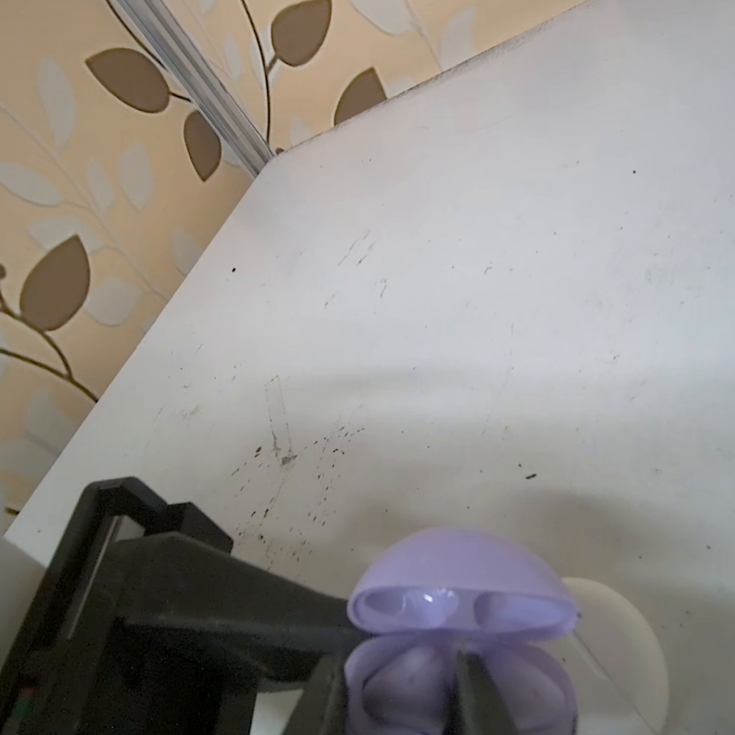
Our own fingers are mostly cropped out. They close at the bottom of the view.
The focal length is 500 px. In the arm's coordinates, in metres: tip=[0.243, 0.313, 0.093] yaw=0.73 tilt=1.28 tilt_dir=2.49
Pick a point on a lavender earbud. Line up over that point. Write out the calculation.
Lavender earbud: pixel (402, 683)
Where the gripper would land: (424, 705)
Error right in the image: about -0.003 m
Error up in the image: about 0.004 m
Image right, in the arm's axes = (cos(yaw), sin(yaw)) = (cos(0.73), sin(0.73)) = (0.745, 0.667)
Image up, in the arm's axes = (-sin(yaw), cos(yaw)) = (-0.667, 0.745)
Move = error right * image right + error up * image up = -0.003 * (0.745, 0.667) + 0.004 * (-0.667, 0.745) = (-0.005, 0.001) m
Target = tip + move = (0.243, 0.313) + (-0.005, 0.001) = (0.238, 0.314) m
Distance to move = sqrt((-0.005)^2 + 0.001^2) = 0.005 m
Lined up before moving (within 0.02 m)? 0.005 < 0.02, so yes
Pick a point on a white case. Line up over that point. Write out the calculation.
White case: pixel (625, 664)
Where the gripper would land: (424, 705)
Error right in the image: about 0.029 m
Error up in the image: about 0.024 m
Image right, in the arm's axes = (cos(yaw), sin(yaw)) = (cos(0.73), sin(0.73)) = (0.745, 0.667)
Image up, in the arm's axes = (-sin(yaw), cos(yaw)) = (-0.667, 0.745)
Move = error right * image right + error up * image up = 0.029 * (0.745, 0.667) + 0.024 * (-0.667, 0.745) = (0.006, 0.037) m
Target = tip + move = (0.243, 0.313) + (0.006, 0.037) = (0.249, 0.350) m
Distance to move = sqrt(0.006^2 + 0.037^2) = 0.037 m
Lined up before moving (within 0.02 m)? 0.037 >= 0.02, so no
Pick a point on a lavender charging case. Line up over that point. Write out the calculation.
Lavender charging case: pixel (525, 701)
Where the gripper would land: (424, 705)
Error right in the image: about 0.018 m
Error up in the image: about 0.000 m
Image right, in the arm's axes = (cos(yaw), sin(yaw)) = (cos(0.73), sin(0.73)) = (0.745, 0.667)
Image up, in the arm's axes = (-sin(yaw), cos(yaw)) = (-0.667, 0.745)
Move = error right * image right + error up * image up = 0.018 * (0.745, 0.667) + 0.000 * (-0.667, 0.745) = (0.013, 0.012) m
Target = tip + move = (0.243, 0.313) + (0.013, 0.012) = (0.256, 0.325) m
Distance to move = sqrt(0.013^2 + 0.012^2) = 0.018 m
Lined up before moving (within 0.02 m)? 0.018 < 0.02, so yes
